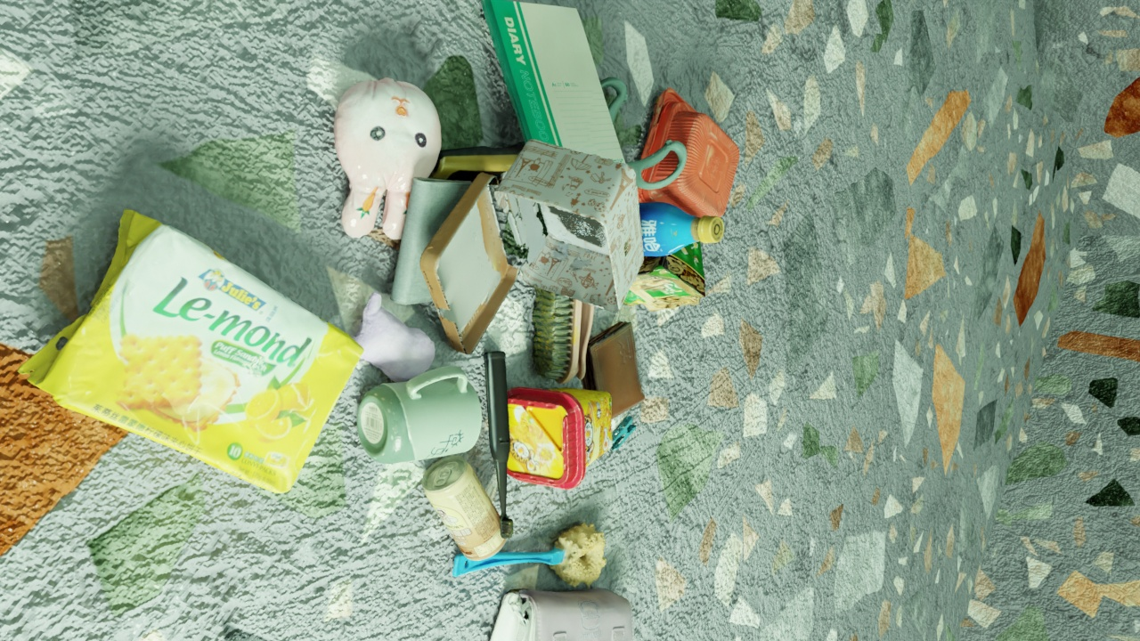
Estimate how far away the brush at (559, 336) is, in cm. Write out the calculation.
Edges: (562, 295), (562, 383)
Real size parallel to the image plane ≈ 10.9 cm
Size in pixels = 383 - 295 = 88 px
Focal length ≈ 820 px
Distance = focal length · real size / size in pixels = 820 · 10.9 / 88 = 101.6 cm
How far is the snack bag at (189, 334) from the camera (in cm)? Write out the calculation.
Edges: (56, 334), (303, 465)
Real size parallel to the image plane ≈ 23.8 cm
Size in pixels = √((303 - 56)² + (465 - 334)²) = 280 px
Distance = focal length · real size / size in pixels = 820 · 23.8 / 280 = 69.7 cm
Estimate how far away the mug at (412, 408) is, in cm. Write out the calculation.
Edges: (357, 414), (482, 414)
Real size parallel to the image plane ≈ 12.8 cm
Size in pixels = 482 - 357 = 125 px
Distance = focal length · real size / size in pixels = 820 · 12.8 / 125 = 84.0 cm
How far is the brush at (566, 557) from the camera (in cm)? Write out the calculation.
Edges: (455, 555), (604, 554)
Real size parallel to the image plane ≈ 18.8 cm
Size in pixels = √((604 - 455)² + (555 - 554)²) = 149 px
Distance = focal length · real size / size in pixels = 820 · 18.8 / 149 = 103.5 cm
